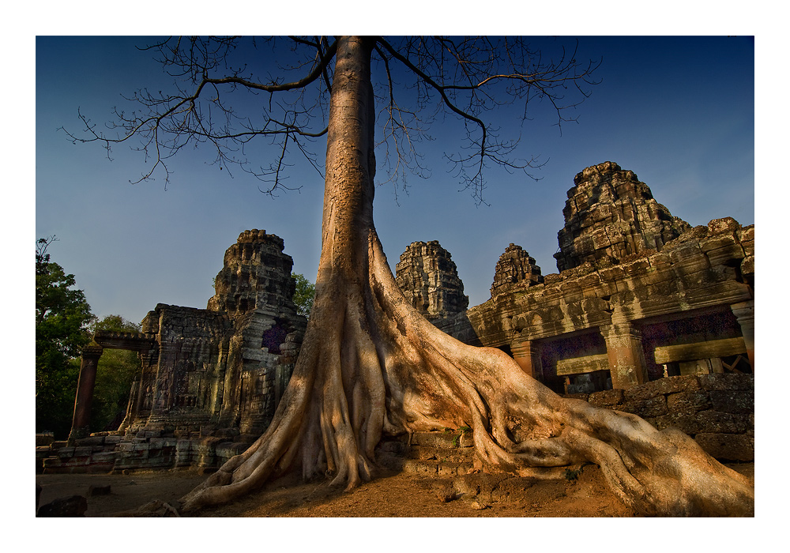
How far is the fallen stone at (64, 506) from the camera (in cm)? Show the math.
Edge pixels: (39, 508), (87, 506)
Real size ≈ 33.8 cm
Size in the image = √((87 − 39)² + (508 − 506)²) = 48 px
Focal length ≈ 400 px
Depth = focal length × real size / size in the image = 400 × 33.8 / 48 = 281.7 cm
